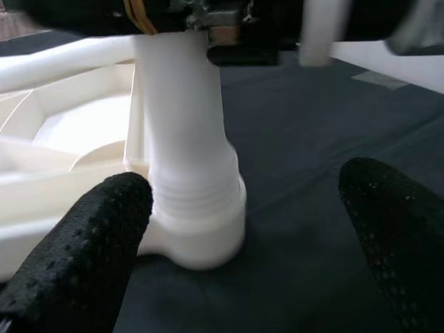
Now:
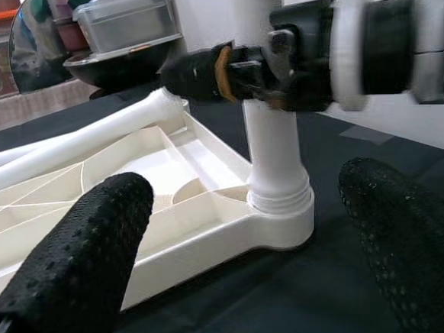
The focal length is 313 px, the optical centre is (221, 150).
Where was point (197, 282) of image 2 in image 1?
hidden
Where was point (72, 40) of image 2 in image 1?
out of view
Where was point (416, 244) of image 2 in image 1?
on the gripper
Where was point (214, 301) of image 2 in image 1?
hidden
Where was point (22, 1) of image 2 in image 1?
out of view
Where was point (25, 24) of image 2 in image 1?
out of view
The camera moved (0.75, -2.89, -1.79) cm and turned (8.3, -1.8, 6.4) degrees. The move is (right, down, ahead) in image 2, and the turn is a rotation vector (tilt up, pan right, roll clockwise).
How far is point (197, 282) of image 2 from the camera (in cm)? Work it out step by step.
Same point in image 1: hidden, so can't triangulate
Depth ≈ 24.5 cm
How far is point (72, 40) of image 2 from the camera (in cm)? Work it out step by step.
Same point in image 1: out of view, so can't triangulate
Depth ≈ 97.6 cm
